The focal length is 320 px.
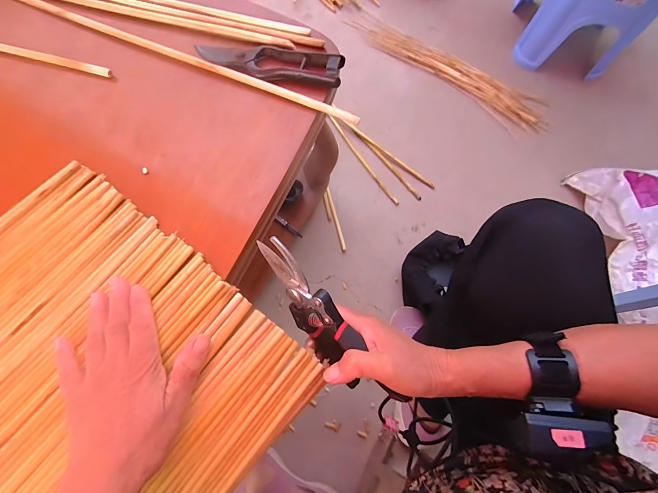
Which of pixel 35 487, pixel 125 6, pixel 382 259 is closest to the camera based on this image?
pixel 35 487

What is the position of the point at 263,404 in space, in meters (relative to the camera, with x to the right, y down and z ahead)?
(-0.062, 0.149, 0.300)

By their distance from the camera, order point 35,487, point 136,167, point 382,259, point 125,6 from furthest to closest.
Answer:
1. point 382,259
2. point 125,6
3. point 136,167
4. point 35,487

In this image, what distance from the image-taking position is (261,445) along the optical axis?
0.30 metres

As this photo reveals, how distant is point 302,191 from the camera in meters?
0.68

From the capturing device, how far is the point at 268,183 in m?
0.36

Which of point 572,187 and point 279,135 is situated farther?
point 572,187

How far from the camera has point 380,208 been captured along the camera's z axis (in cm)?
79.0

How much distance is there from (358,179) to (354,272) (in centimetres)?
23.6

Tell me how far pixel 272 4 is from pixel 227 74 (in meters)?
0.82

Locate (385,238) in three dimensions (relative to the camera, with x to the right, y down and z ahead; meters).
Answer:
(0.135, -0.019, 0.766)

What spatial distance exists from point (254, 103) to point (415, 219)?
514 mm

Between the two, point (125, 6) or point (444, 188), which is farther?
point (444, 188)

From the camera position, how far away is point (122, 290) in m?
0.32

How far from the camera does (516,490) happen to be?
295 millimetres

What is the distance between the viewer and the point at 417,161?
836 millimetres

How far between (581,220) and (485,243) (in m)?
0.09

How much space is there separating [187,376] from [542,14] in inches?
46.87

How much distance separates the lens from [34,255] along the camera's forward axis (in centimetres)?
33.5

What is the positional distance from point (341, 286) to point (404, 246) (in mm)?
186

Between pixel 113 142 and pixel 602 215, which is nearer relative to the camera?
pixel 113 142

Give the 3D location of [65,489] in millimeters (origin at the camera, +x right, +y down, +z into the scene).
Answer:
(-183, 168, 220)

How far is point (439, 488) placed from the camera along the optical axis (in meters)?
0.34
